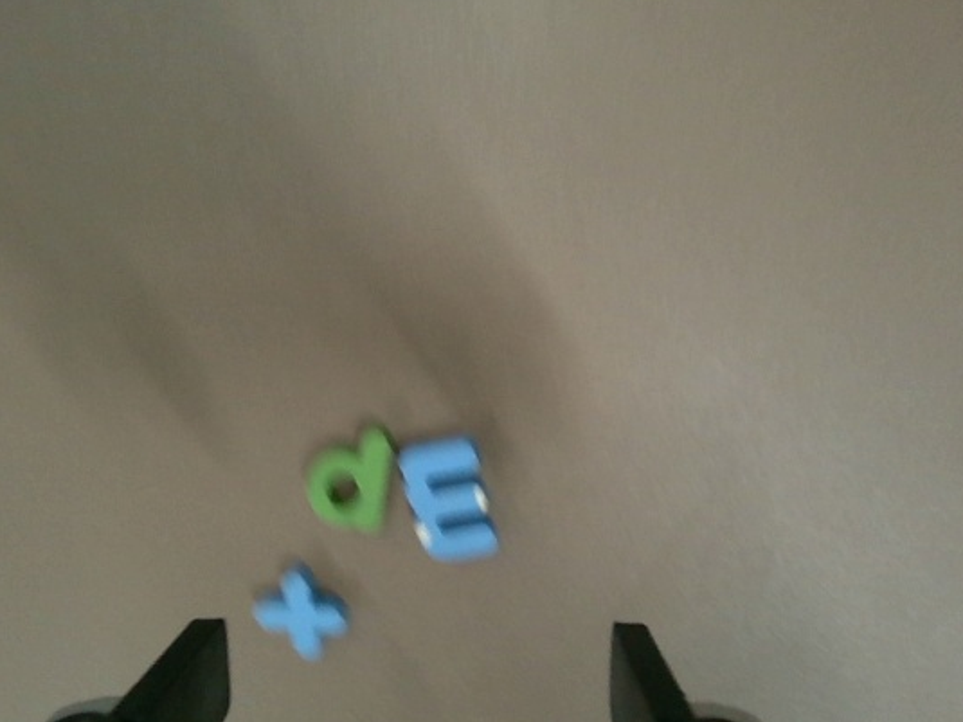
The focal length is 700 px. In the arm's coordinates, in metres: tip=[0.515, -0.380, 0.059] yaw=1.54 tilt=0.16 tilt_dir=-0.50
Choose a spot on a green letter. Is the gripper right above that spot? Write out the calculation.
Green letter: at (346, 485)
Going straight down, the gripper lands at: (444, 554)
Error right in the image: about -0.033 m
Error up in the image: about 0.021 m
Image right, in the arm's axes = (cos(yaw), sin(yaw)) = (cos(1.54), sin(1.54)) = (0.031, 1.000)
Image up, in the arm's axes = (-sin(yaw), cos(yaw)) = (-1.000, 0.031)
Move = error right * image right + error up * image up = -0.033 * (0.031, 1.000) + 0.021 * (-1.000, 0.031) = (-0.022, -0.032) m
New position = tip + move = (0.515, -0.380) + (-0.022, -0.032) = (0.493, -0.412) m
Distance to move = sqrt((-0.022)^2 + (-0.032)^2) = 0.039 m
Lined up (within 0.02 m)? 0.039 >= 0.02, so no
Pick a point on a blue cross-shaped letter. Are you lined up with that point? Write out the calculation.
Blue cross-shaped letter: at (303, 611)
Going straight down, the gripper lands at: (444, 554)
Error right in the image: about -0.048 m
Error up in the image: about -0.021 m
Image right, in the arm's axes = (cos(yaw), sin(yaw)) = (cos(1.54), sin(1.54)) = (0.031, 1.000)
Image up, in the arm's axes = (-sin(yaw), cos(yaw)) = (-1.000, 0.031)
Move = error right * image right + error up * image up = -0.048 * (0.031, 1.000) + (-0.021) * (-1.000, 0.031) = (0.020, -0.049) m
New position = tip + move = (0.515, -0.380) + (0.020, -0.049) = (0.535, -0.429) m
Distance to move = sqrt(0.020^2 + (-0.049)^2) = 0.053 m
Lined up (within 0.02 m)? 0.053 >= 0.02, so no
